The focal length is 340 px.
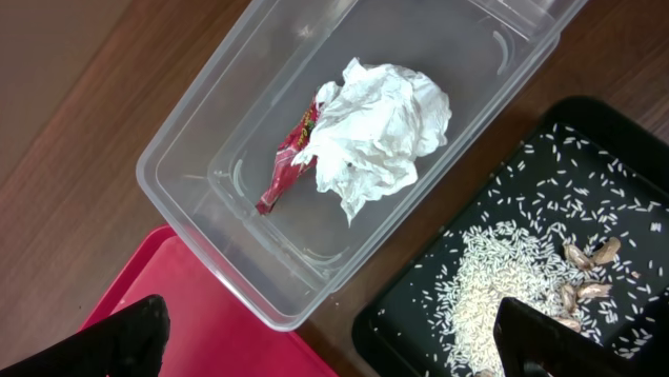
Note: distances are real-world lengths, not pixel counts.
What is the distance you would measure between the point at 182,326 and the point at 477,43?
0.41 metres

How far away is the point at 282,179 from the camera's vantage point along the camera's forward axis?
33.0cm

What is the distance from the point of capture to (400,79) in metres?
0.29

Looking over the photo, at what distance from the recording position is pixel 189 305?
0.37 m

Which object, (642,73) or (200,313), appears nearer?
(642,73)

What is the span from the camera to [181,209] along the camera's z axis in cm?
27.4

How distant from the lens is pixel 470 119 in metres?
0.31

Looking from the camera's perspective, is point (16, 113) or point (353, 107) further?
point (16, 113)

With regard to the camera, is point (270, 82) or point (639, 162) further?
point (270, 82)

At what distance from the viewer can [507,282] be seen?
29.1cm

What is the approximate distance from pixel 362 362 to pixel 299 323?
125 mm

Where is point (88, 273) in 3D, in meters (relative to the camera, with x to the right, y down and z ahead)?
(-0.299, 0.103, 0.409)

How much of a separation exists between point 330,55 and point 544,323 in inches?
12.57

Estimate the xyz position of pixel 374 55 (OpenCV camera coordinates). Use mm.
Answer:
(40, -130, 333)

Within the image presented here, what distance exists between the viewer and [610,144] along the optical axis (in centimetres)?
27.4

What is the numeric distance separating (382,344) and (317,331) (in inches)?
2.53

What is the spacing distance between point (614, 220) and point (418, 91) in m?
0.19

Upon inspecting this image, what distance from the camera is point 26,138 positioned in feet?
1.48

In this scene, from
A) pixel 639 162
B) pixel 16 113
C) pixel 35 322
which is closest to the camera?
pixel 639 162

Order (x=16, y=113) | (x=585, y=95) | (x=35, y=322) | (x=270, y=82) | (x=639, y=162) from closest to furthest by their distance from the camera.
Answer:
(x=639, y=162)
(x=585, y=95)
(x=270, y=82)
(x=35, y=322)
(x=16, y=113)

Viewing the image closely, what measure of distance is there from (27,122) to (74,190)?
127 millimetres

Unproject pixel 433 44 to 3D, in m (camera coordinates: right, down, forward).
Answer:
(0.094, -0.135, 0.320)

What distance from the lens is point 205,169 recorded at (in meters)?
0.36
